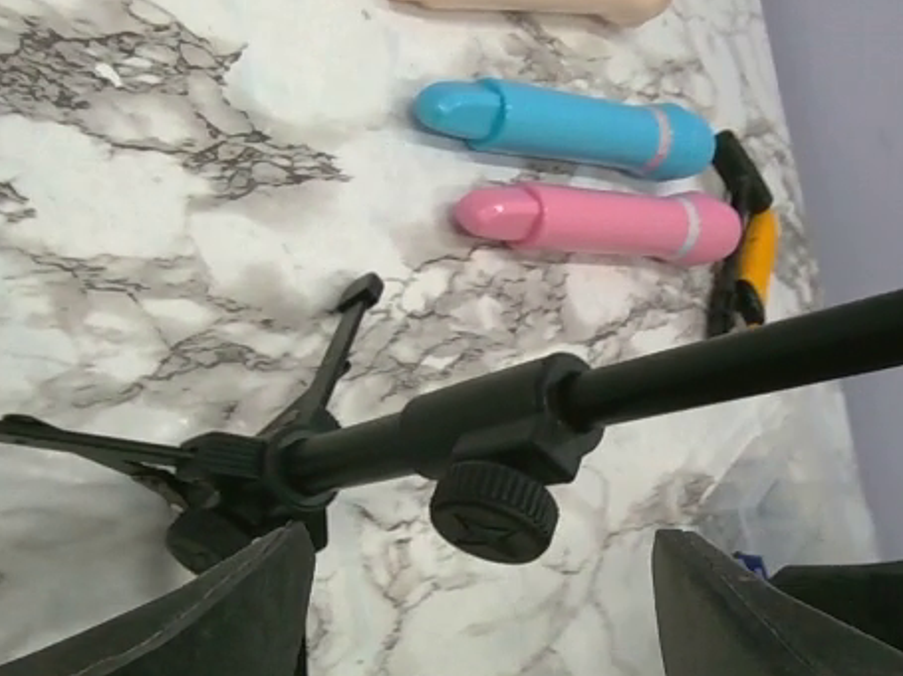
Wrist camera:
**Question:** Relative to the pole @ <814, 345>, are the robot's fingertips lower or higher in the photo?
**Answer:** Lower.

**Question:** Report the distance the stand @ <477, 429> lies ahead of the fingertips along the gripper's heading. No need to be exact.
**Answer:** ~1 in.

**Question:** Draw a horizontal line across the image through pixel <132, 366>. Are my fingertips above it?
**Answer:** No.

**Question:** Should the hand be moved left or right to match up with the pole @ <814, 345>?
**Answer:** Right.

